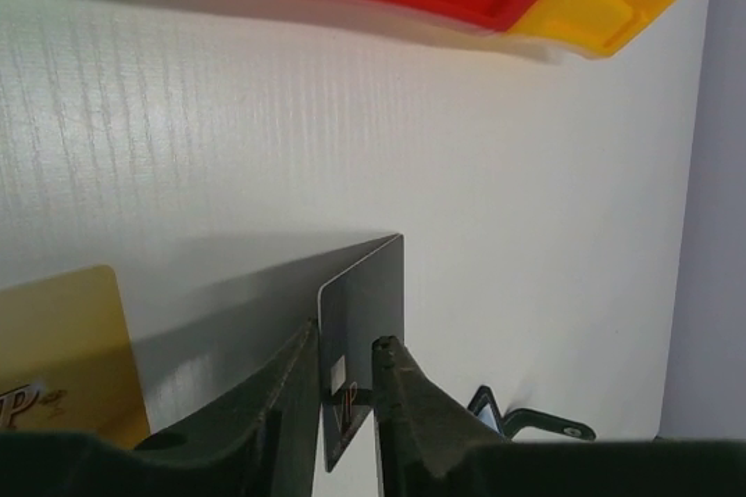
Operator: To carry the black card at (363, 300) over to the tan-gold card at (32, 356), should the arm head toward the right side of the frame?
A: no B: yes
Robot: A: no
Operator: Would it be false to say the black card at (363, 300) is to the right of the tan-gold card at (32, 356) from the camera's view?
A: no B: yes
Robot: A: no
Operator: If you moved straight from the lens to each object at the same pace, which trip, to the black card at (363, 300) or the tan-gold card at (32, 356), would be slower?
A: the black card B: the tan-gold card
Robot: A: the black card
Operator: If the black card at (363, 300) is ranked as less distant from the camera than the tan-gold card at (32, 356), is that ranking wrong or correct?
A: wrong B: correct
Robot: A: wrong
